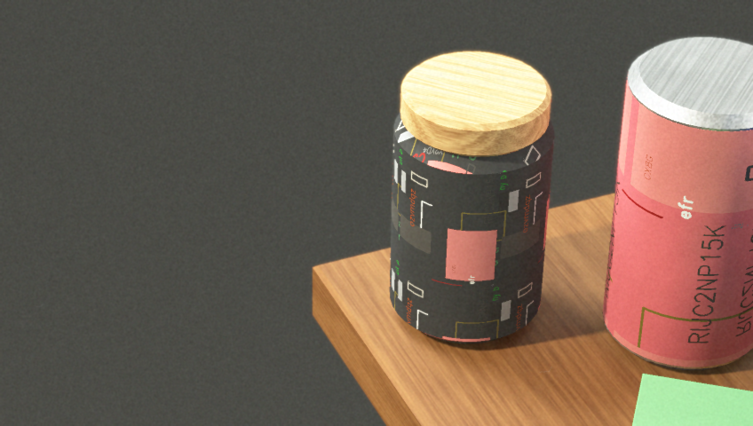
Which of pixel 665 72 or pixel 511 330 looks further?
pixel 511 330

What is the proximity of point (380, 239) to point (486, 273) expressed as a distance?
47.25 inches

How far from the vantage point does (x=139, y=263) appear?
1.915 m

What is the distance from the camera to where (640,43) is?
7.552ft

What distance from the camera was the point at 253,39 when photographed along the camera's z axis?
7.523ft

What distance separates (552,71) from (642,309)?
4.924ft

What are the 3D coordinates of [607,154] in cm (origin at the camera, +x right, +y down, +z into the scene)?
(25.5, -6.4, 209.5)

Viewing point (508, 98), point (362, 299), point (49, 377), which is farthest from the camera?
point (49, 377)

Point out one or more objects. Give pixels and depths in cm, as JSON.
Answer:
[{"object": "jar", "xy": [471, 196], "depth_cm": 73.5}]

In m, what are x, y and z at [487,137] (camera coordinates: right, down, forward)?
(0.042, -0.029, 0.722)

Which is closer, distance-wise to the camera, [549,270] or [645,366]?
[645,366]

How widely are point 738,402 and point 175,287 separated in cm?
122.6

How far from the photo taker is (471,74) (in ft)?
2.465

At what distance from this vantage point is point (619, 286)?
76.6 cm

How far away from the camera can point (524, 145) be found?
731 mm

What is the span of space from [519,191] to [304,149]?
4.470 feet

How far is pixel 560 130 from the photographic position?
2.134 metres

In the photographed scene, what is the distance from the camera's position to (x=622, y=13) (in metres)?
2.362
